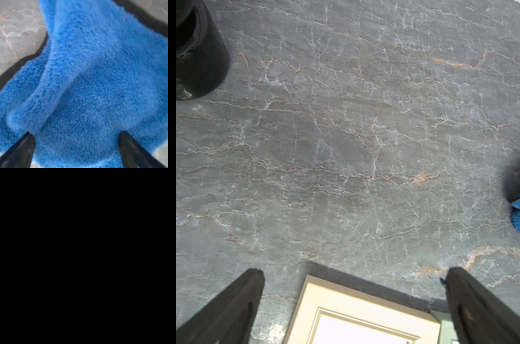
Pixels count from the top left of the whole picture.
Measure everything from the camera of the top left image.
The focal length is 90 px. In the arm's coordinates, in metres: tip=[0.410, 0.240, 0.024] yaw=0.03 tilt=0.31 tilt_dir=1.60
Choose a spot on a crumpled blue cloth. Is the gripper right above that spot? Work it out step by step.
Crumpled blue cloth: pixel (100, 73)
Where the gripper would land: (79, 137)
Gap right in the image ≈ 0.018 m
Gap up in the image ≈ 0.060 m
Image right, in the arm's axes = (cos(yaw), sin(yaw)) = (cos(0.03), sin(0.03)) = (1.000, 0.030)
Image up, in the arm's axes = (-sin(yaw), cos(yaw)) = (-0.030, 1.000)
Move = gap right * image right + gap up * image up = 0.018 * (1.000, 0.030) + 0.060 * (-0.030, 1.000) = (0.016, 0.061) m
New position = tip + move = (0.410, 0.240) + (0.016, 0.061) = (0.426, 0.301) m
Distance to move = sqrt(0.016^2 + 0.061^2) = 0.063 m
Lined up (within 0.02 m)? 0.063 >= 0.02, so no
